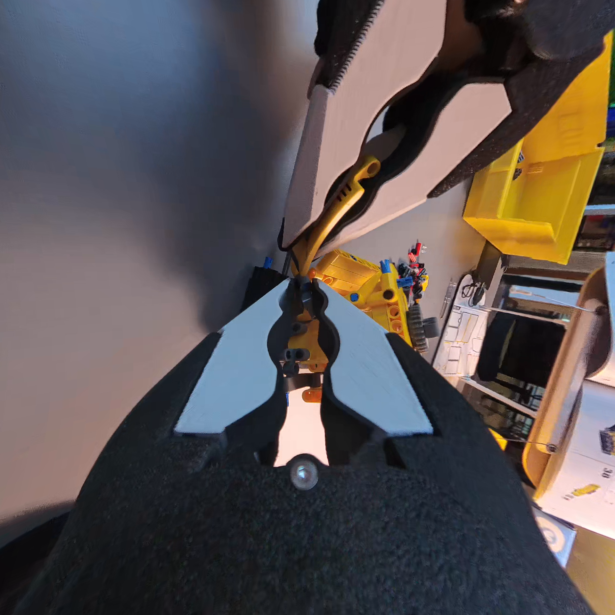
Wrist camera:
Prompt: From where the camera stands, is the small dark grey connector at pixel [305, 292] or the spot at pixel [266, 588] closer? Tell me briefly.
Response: The spot at pixel [266, 588], I think.

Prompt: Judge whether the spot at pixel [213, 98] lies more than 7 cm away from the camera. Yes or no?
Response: Yes.

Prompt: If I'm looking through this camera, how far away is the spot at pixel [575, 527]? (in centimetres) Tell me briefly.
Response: Approximately 43.8 cm.

